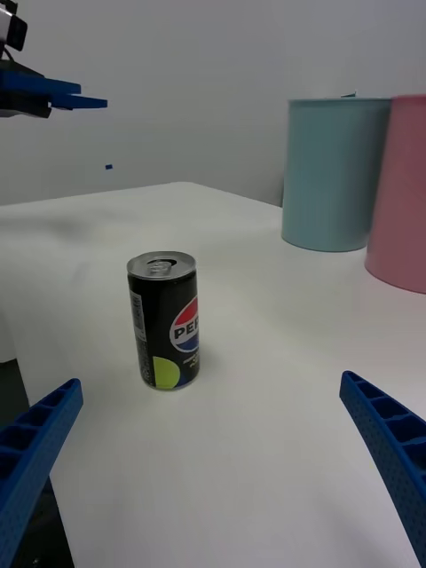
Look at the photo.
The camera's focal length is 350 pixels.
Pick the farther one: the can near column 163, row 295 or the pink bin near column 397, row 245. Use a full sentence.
Comparing how far the can near column 163, row 295 and the pink bin near column 397, row 245 are from the camera, the farther is the pink bin.
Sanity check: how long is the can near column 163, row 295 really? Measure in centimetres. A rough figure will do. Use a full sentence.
In real life, the can near column 163, row 295 is about 11 centimetres long.
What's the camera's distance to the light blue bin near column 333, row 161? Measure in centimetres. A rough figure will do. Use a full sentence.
In camera coordinates, the light blue bin near column 333, row 161 has a depth of 50 centimetres.
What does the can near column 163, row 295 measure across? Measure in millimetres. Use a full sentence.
For the can near column 163, row 295, the width is 50 millimetres.
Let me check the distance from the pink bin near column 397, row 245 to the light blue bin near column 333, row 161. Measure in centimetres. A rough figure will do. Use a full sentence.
The segment joining the pink bin near column 397, row 245 and the light blue bin near column 333, row 161 has a length of 16 centimetres.
